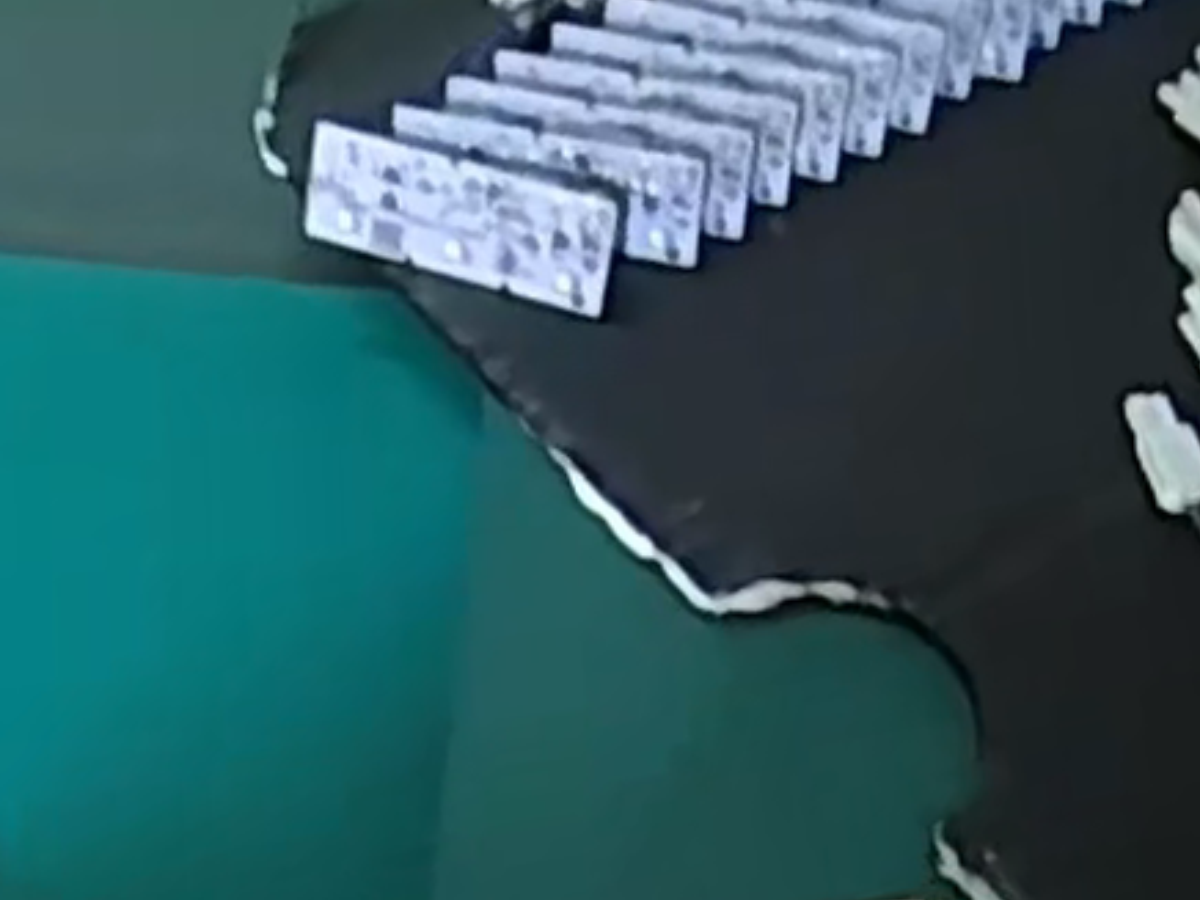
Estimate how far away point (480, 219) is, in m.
0.403
